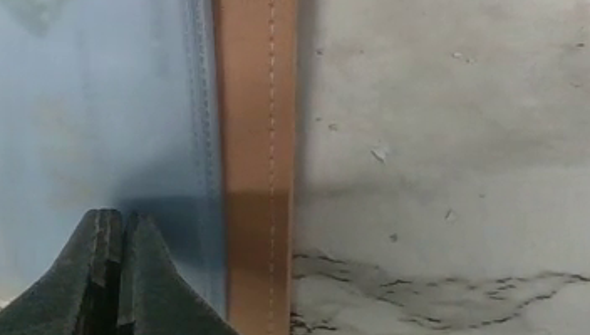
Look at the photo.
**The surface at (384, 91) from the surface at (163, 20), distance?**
40 mm

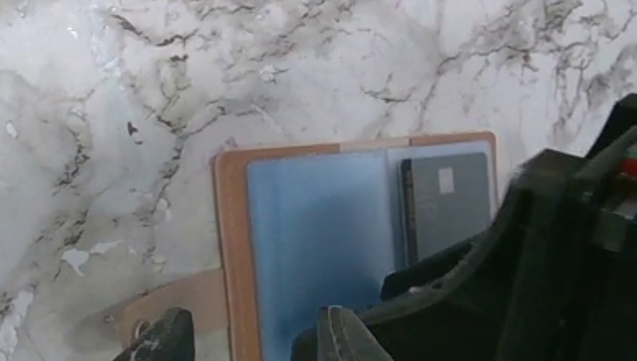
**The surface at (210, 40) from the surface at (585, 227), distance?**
152 mm

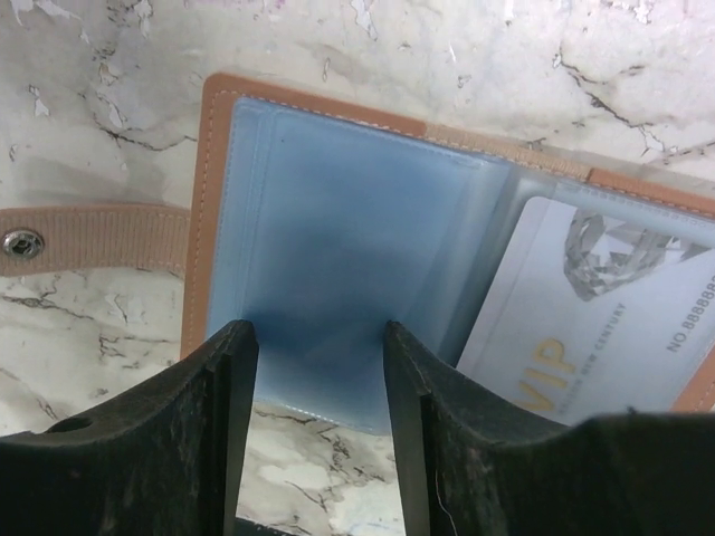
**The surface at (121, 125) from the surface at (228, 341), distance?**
71 mm

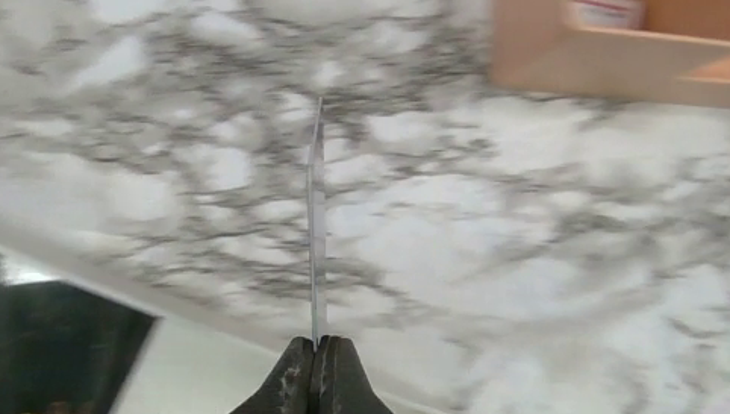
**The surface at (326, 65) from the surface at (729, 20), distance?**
182 mm

